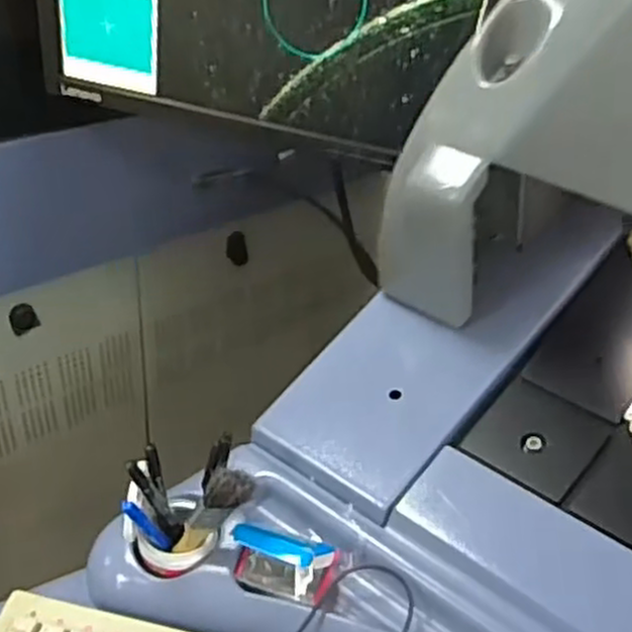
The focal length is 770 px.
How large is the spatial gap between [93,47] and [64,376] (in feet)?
1.456

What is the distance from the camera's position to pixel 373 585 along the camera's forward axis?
1.583 ft

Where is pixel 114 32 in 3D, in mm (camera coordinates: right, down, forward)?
(-171, -231, 691)

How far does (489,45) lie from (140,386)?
0.717 meters

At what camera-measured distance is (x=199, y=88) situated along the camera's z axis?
2.291ft

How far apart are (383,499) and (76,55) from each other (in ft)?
1.541

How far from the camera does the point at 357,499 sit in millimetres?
516

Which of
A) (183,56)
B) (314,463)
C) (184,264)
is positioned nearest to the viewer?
(314,463)

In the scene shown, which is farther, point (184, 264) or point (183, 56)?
point (184, 264)

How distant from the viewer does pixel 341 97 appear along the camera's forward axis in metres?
0.676

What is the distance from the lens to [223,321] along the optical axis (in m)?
1.162

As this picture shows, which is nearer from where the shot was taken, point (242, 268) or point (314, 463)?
point (314, 463)

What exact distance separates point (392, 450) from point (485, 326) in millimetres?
125

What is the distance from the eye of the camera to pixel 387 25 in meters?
0.643

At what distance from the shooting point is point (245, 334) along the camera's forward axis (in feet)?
3.973

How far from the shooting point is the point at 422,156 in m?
0.533

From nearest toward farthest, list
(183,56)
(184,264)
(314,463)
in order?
1. (314,463)
2. (183,56)
3. (184,264)

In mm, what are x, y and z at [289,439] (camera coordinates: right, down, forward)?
(-20, 93, 556)

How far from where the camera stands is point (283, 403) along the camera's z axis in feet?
1.896

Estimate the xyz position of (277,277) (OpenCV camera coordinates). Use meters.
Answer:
(-0.063, -0.054, 1.238)

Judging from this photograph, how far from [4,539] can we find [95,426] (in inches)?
7.78

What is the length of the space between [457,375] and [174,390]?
0.655m
